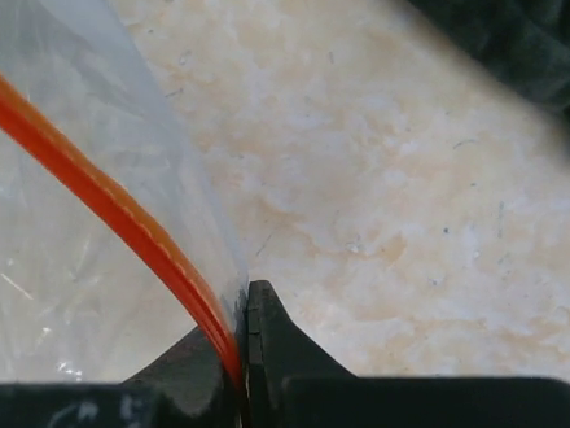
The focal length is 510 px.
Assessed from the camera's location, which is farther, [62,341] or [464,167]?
[464,167]

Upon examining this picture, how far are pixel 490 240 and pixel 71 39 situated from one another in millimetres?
290

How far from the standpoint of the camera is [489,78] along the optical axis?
339 millimetres

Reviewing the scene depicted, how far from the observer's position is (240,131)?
31.0cm

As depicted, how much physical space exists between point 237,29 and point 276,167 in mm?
88

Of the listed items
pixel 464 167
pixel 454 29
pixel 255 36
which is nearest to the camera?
pixel 454 29

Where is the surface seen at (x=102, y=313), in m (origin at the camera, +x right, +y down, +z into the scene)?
(-0.107, 0.058, 0.293)

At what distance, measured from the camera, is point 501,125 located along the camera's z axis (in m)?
0.34

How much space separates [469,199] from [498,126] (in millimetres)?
52

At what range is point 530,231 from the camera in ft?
1.12

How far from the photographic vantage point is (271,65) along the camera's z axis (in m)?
0.31

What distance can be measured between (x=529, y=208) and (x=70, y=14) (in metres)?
0.31

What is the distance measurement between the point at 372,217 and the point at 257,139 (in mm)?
87

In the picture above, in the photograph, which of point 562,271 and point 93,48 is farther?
point 562,271

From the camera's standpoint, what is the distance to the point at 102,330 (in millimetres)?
293

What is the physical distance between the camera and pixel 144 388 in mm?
34

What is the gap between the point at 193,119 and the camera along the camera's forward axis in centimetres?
30.5

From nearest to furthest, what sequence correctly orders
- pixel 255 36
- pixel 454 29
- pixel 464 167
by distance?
pixel 454 29 < pixel 255 36 < pixel 464 167

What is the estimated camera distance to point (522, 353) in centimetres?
34.0

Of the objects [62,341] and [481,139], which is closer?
[62,341]

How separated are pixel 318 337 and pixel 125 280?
0.12 m

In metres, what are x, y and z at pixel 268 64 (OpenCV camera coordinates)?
(-0.010, -0.092, 0.314)

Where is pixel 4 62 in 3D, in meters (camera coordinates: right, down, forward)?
(-0.164, -0.088, 0.289)
